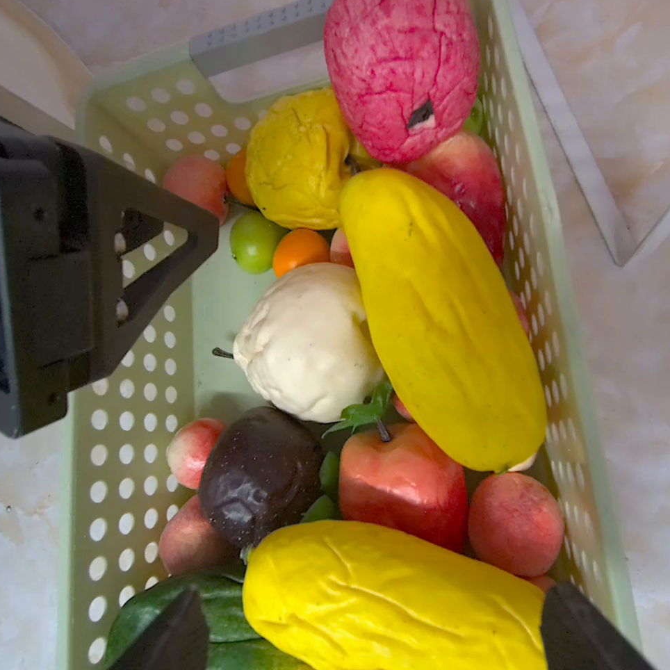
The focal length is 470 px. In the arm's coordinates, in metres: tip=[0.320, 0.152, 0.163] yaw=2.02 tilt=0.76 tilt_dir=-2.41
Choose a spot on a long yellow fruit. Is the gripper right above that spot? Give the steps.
Long yellow fruit: pixel (395, 614)
Where the gripper would land: (425, 547)
Offset right in the image ≈ -0.010 m
Offset up in the image ≈ -0.019 m
Image right, in the arm's axes = (cos(yaw), sin(yaw)) = (cos(2.02), sin(2.02)) = (-0.434, 0.901)
Image up, in the arm's axes = (-sin(yaw), cos(yaw)) = (-0.901, -0.434)
Move = offset right × image right + offset up × image up = -0.010 × (-0.434, 0.901) + (-0.019) × (-0.901, -0.434) = (0.021, -0.001) m
Goal = tip + move = (0.320, 0.152) + (0.021, -0.001) = (0.341, 0.151) m
Length of the move = √(0.021² + (-0.001)²) = 0.021 m
Lined up (within 0.02 m)? 0.021 ≥ 0.02, so no
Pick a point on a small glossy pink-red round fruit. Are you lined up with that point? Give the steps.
Small glossy pink-red round fruit: pixel (191, 446)
Where the gripper would land: (425, 547)
Offset right in the image ≈ -0.124 m
Offset up in the image ≈ 0.037 m
Image right, in the arm's axes = (cos(yaw), sin(yaw)) = (cos(2.02), sin(2.02)) = (-0.434, 0.901)
Image up, in the arm's axes = (-sin(yaw), cos(yaw)) = (-0.901, -0.434)
Move = offset right × image right + offset up × image up = -0.124 × (-0.434, 0.901) + 0.037 × (-0.901, -0.434) = (0.020, -0.128) m
Goal = tip + move = (0.320, 0.152) + (0.020, -0.128) = (0.340, 0.024) m
Length of the move = √(0.020² + (-0.128)²) = 0.130 m
Lined up (within 0.02 m)? 0.130 ≥ 0.02, so no
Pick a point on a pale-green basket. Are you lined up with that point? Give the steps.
Pale-green basket: pixel (153, 113)
Where the gripper would land: (425, 547)
Offset right in the image ≈ -0.141 m
Offset up in the image ≈ 0.201 m
Image right, in the arm's axes = (cos(yaw), sin(yaw)) = (cos(2.02), sin(2.02)) = (-0.434, 0.901)
Image up, in the arm's axes = (-sin(yaw), cos(yaw)) = (-0.901, -0.434)
Move = offset right × image right + offset up × image up = -0.141 × (-0.434, 0.901) + 0.201 × (-0.901, -0.434) = (-0.120, -0.214) m
Goal = tip + move = (0.320, 0.152) + (-0.120, -0.214) = (0.200, -0.062) m
Length of the move = √((-0.120)² + (-0.214)²) = 0.245 m
Lined up (within 0.02 m)? 0.245 ≥ 0.02, so no
